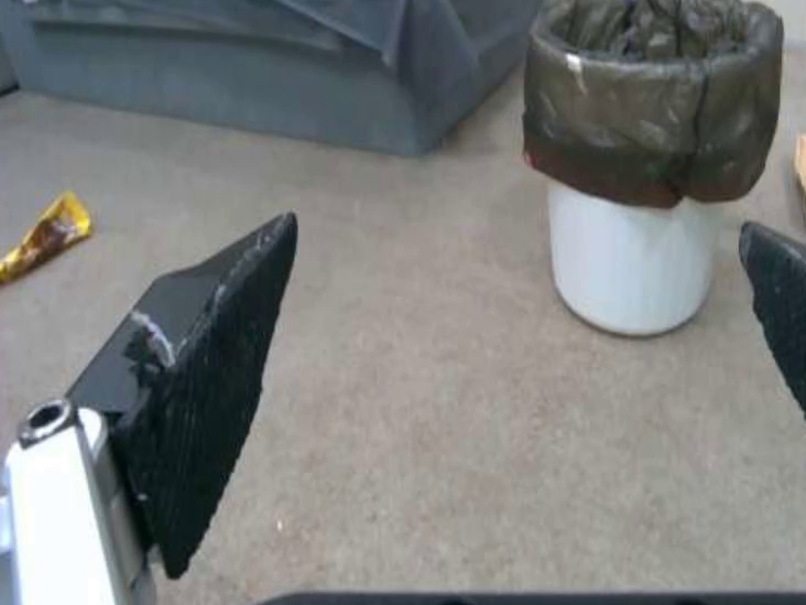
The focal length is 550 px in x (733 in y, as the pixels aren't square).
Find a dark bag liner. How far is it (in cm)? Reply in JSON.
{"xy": [654, 82], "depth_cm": 49.4}
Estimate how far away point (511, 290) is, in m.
0.728
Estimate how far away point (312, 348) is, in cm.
68.0
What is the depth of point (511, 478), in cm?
51.6
